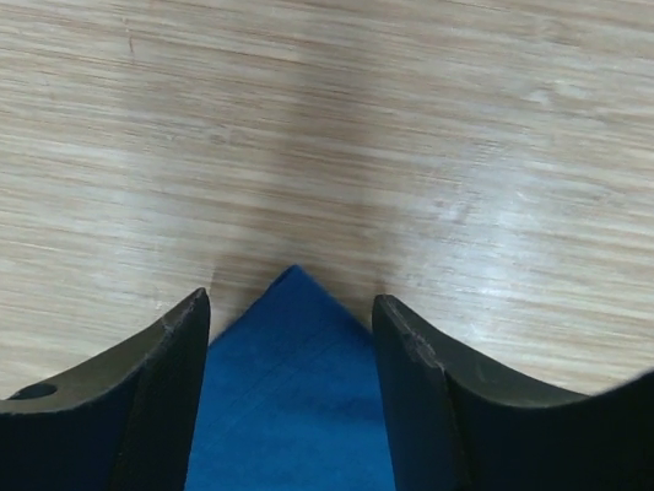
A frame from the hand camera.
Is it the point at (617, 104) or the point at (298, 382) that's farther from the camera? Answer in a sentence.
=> When the point at (617, 104) and the point at (298, 382) are compared by camera distance, the farther is the point at (298, 382).
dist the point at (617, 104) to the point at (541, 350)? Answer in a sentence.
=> The real-world distance between the point at (617, 104) and the point at (541, 350) is approximately 7.8 cm.
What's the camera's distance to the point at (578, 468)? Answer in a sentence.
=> The image puts the point at (578, 468) at a depth of 4.9 cm.
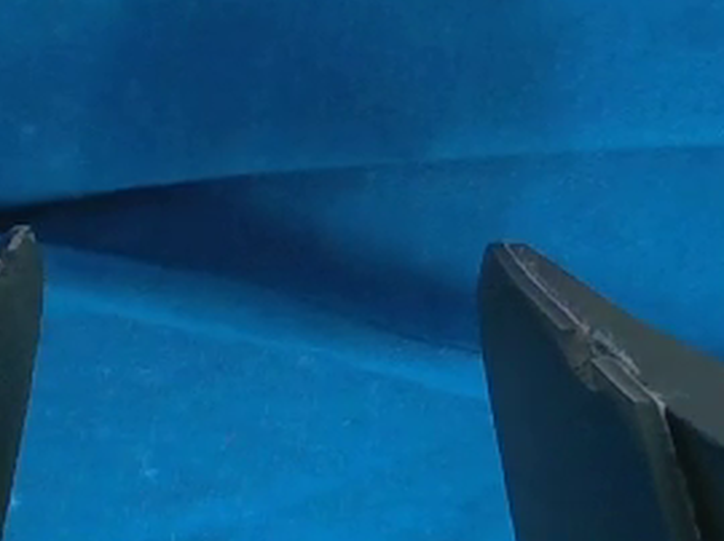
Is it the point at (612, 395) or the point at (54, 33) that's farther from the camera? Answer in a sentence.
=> When the point at (612, 395) and the point at (54, 33) are compared by camera distance, the farther is the point at (54, 33).
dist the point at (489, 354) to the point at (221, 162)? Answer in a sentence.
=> The real-world distance between the point at (489, 354) and the point at (221, 162) is approximately 6.0 cm.
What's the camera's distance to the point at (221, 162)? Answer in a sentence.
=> The image puts the point at (221, 162) at a depth of 17.9 cm.
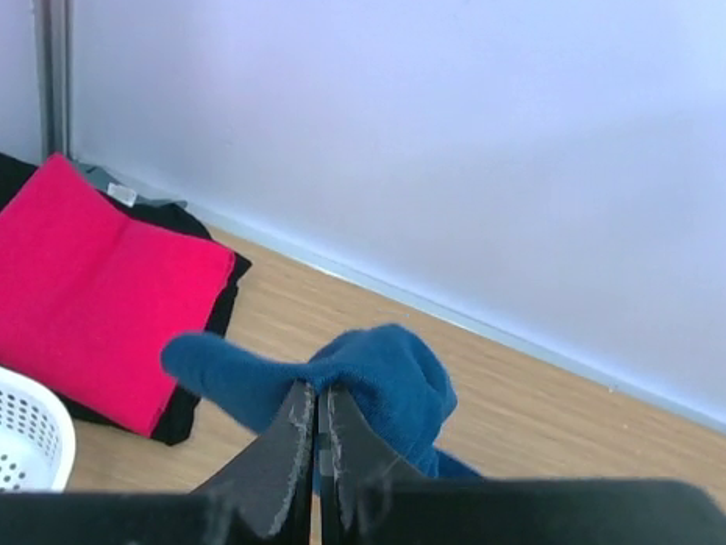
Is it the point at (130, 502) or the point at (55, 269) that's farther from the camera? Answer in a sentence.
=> When the point at (130, 502) and the point at (55, 269) are compared by camera distance, the farther is the point at (55, 269).
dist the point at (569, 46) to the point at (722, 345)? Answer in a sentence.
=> The real-world distance between the point at (569, 46) and the point at (722, 345) is approximately 49.2 cm.
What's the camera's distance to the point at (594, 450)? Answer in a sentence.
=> The image puts the point at (594, 450) at a depth of 81.3 cm.
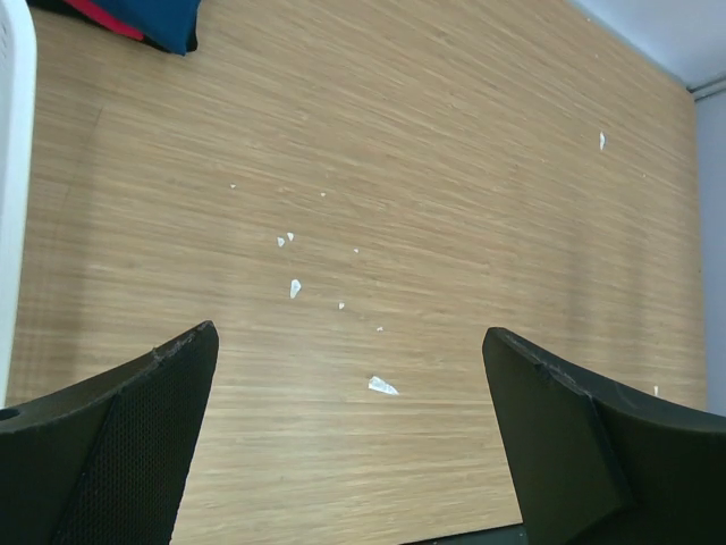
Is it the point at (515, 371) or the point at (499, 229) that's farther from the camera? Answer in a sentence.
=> When the point at (515, 371) and the point at (499, 229) are compared by camera distance, the farther is the point at (499, 229).
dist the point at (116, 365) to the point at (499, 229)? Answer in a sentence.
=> The real-world distance between the point at (116, 365) and the point at (499, 229) is approximately 41.0 cm.
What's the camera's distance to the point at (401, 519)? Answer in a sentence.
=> The image puts the point at (401, 519) at a depth of 41.4 cm.
